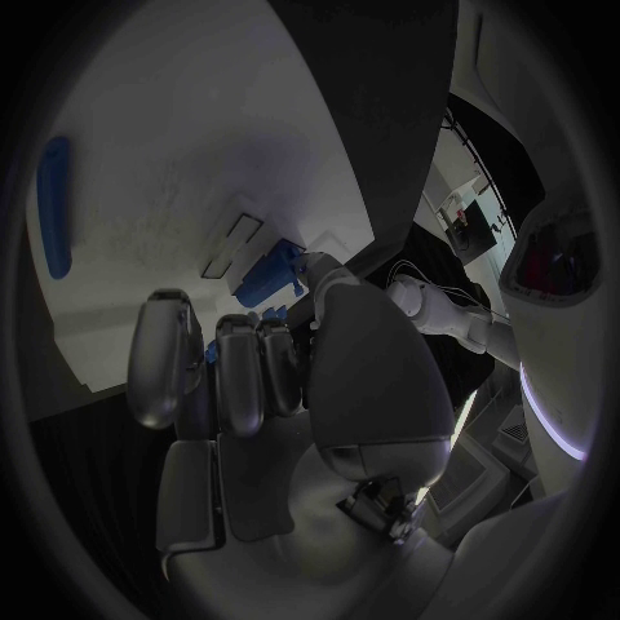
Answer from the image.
Q: What's the camera's distance to the spot at pixel column 260, row 266, in centimeters? Number only.
A: 13.2
Q: Next, the distance between the spot at pixel column 198, row 243 and the spot at pixel column 225, row 233. Report lengths in centimeters. Number only.
A: 2.1
Q: What's the camera's distance to the spot at pixel column 226, row 163, in centimeters? Number only.
A: 6.9
